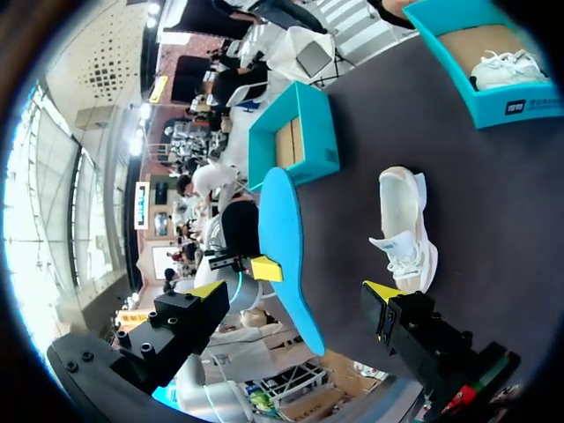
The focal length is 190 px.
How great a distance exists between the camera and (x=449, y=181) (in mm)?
285

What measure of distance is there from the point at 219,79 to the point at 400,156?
1.91 m

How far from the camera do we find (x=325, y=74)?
3.817ft

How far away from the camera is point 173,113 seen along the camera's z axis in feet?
14.61

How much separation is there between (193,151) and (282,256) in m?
5.14

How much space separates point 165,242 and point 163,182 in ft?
7.54

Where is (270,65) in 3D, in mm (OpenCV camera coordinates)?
(-214, -1301, 1195)

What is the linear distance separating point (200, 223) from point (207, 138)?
9.243 ft

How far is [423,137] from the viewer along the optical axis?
0.32 metres

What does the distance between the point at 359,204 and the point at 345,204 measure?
4.9 centimetres

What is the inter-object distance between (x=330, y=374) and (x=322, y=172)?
2.18 metres

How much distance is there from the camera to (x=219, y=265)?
248 millimetres

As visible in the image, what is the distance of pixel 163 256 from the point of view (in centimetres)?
569.1

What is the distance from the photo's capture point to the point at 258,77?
1.61 meters

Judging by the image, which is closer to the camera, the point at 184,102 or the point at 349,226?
the point at 349,226

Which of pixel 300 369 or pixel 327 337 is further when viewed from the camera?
pixel 300 369

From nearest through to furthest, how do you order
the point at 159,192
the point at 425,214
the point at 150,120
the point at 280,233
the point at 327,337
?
the point at 280,233 < the point at 425,214 < the point at 327,337 < the point at 150,120 < the point at 159,192

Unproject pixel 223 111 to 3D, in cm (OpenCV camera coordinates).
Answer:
(-195.6, -288.1, 421.4)

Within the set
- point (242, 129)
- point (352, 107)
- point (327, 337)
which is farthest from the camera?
point (242, 129)

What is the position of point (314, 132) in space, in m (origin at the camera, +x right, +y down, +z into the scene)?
(0.054, -0.237, 0.483)

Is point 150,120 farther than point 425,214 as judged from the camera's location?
Yes

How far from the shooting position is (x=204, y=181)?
2.09 m

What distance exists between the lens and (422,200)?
33.2 cm
